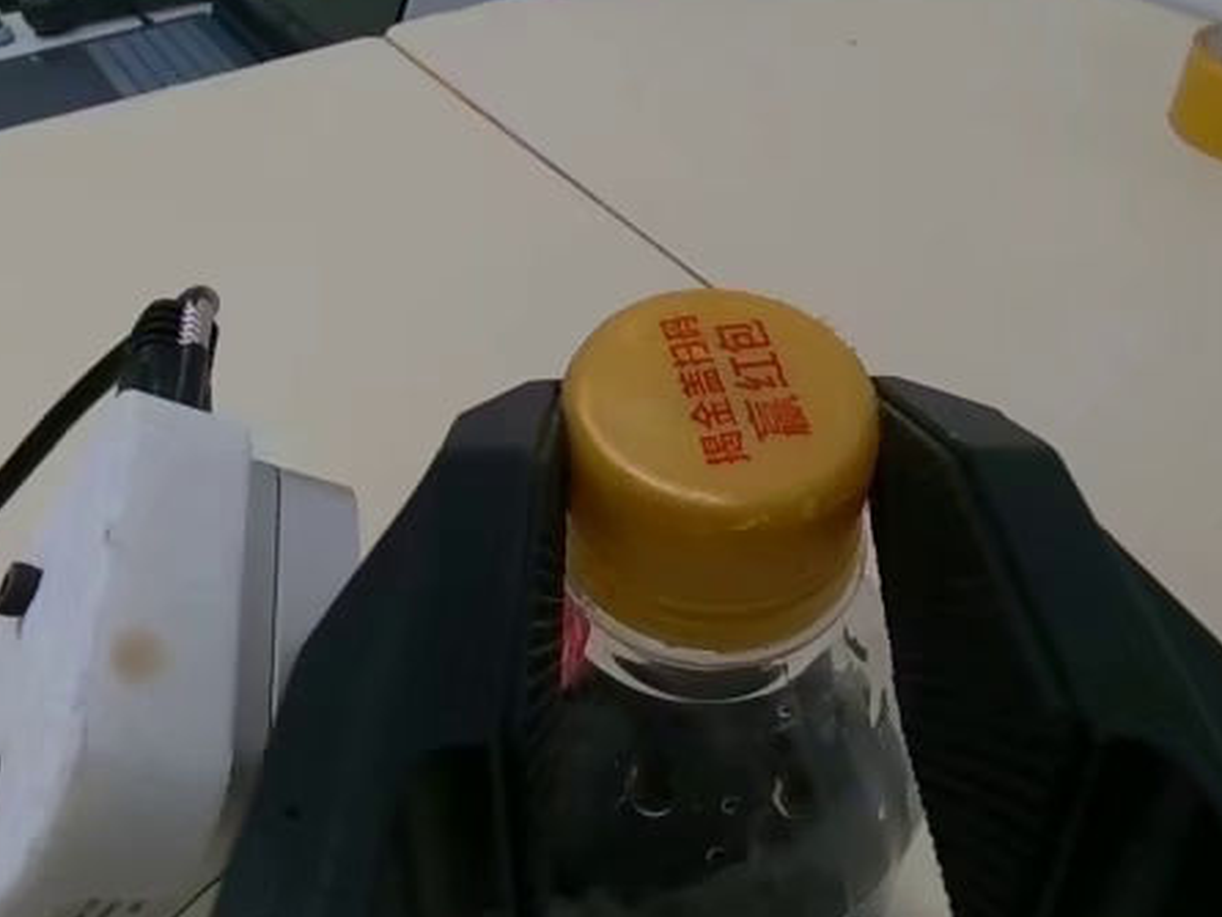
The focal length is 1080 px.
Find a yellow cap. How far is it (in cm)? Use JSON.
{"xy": [720, 413], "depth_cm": 8.9}
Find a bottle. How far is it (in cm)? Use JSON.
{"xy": [734, 819], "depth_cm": 10.7}
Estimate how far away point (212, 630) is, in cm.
10.0
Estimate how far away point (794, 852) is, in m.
0.11
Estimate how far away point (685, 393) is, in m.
0.09
